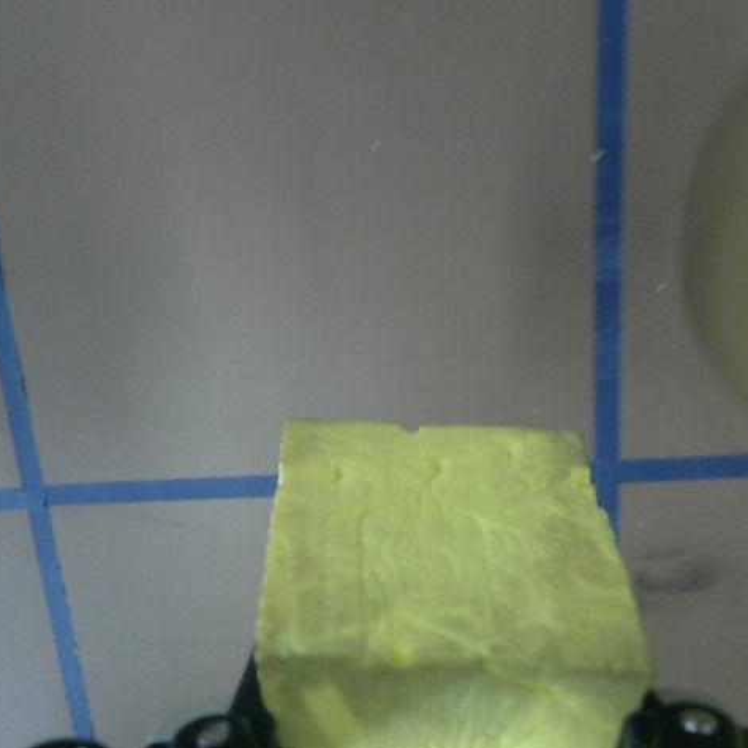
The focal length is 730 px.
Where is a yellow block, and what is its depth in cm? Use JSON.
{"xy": [448, 584], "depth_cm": 12.0}
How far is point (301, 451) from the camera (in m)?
0.146
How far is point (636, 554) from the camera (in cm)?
30.0
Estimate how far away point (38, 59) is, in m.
0.270
